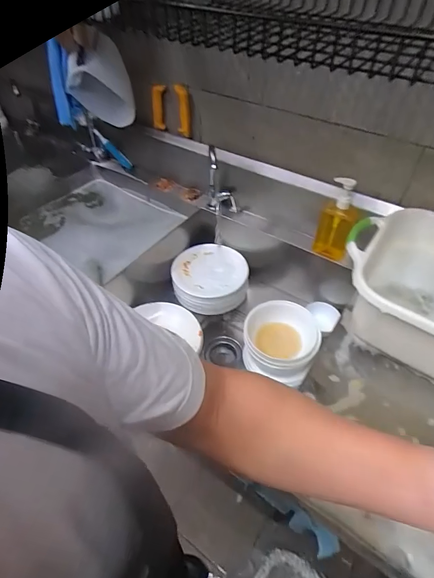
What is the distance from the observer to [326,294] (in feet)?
3.60

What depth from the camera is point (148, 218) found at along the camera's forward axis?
1.26 metres

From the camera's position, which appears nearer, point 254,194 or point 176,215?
point 254,194

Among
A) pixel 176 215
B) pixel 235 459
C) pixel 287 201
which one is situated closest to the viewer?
pixel 235 459

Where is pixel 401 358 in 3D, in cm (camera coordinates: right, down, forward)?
(37.8, 14.2, 70.2)

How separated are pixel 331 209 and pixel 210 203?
40.4 cm

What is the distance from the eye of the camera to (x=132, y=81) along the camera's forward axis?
3.506 ft

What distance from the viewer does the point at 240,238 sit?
42.95 inches

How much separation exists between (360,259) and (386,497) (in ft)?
1.53

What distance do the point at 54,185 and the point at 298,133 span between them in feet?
3.48

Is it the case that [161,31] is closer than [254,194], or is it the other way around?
[161,31]

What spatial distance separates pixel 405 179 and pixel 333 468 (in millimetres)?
727

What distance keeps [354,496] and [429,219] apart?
699 millimetres

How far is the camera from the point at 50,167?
1.46 m

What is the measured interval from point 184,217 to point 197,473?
993mm

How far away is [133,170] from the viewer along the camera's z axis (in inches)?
52.36

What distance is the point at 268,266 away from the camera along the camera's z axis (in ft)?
3.82

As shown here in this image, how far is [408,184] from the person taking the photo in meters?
0.81

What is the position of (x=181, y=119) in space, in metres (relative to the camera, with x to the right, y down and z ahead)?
(-0.110, -0.525, 1.063)

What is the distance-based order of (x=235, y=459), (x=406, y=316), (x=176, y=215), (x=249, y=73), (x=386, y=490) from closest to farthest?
(x=386, y=490) < (x=235, y=459) < (x=406, y=316) < (x=249, y=73) < (x=176, y=215)

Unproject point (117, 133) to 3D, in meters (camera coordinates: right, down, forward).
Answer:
(-0.367, -0.575, 1.273)

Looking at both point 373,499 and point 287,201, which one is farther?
point 287,201

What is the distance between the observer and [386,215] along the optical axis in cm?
82.2
